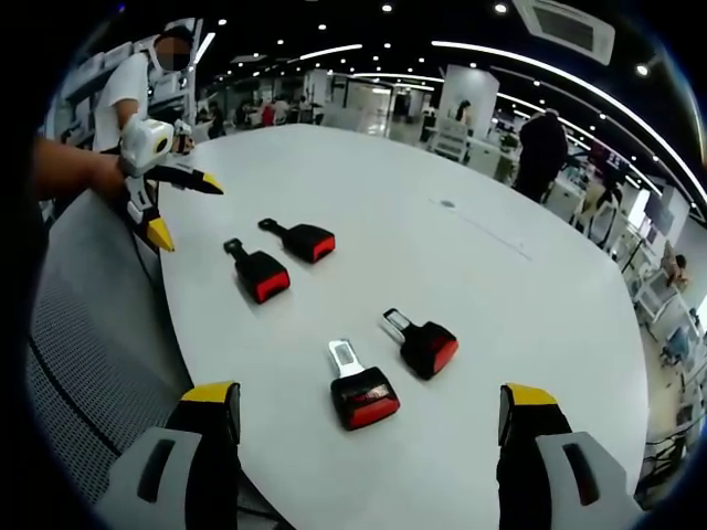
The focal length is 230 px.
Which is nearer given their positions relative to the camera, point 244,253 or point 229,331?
point 229,331

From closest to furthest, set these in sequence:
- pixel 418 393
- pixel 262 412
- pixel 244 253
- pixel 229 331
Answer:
pixel 262 412 < pixel 418 393 < pixel 229 331 < pixel 244 253

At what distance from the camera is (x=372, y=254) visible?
37.0 centimetres

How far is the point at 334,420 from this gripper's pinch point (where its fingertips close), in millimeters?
98

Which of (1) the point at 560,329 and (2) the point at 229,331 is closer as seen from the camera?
(2) the point at 229,331

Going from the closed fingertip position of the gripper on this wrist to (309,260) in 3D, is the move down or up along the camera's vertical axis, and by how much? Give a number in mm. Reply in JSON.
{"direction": "up", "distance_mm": 82}

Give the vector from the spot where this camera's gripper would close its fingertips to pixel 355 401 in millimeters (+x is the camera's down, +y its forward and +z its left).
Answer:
(44, 50, 9)

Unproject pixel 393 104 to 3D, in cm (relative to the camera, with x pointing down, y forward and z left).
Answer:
(-411.9, 455.9, -78.2)

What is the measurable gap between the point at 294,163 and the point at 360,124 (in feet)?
3.27

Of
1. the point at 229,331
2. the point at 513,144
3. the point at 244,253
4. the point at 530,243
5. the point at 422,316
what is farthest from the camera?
the point at 513,144

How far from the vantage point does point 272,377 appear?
208mm

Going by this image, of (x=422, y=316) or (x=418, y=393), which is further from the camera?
(x=422, y=316)

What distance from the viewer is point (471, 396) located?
21.0cm

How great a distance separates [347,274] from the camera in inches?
13.01

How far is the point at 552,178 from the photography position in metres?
1.67

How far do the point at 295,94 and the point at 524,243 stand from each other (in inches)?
235.59

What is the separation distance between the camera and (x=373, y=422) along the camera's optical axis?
0.598ft

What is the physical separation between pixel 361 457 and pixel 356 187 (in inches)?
22.22

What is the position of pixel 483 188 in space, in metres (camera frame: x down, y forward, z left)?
(-0.326, 0.759, -0.459)

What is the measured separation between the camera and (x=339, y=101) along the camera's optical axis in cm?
448.9

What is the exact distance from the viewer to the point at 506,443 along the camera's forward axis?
0.06 metres

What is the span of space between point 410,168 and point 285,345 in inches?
30.07

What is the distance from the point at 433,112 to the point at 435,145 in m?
2.32

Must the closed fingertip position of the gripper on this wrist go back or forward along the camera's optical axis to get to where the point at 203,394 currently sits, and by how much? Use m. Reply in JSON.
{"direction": "back", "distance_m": 0.046}

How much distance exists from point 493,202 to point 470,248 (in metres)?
0.38

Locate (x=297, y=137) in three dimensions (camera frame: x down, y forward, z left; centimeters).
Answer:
(-73.6, 107.4, 34.1)

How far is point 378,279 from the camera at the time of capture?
328 millimetres
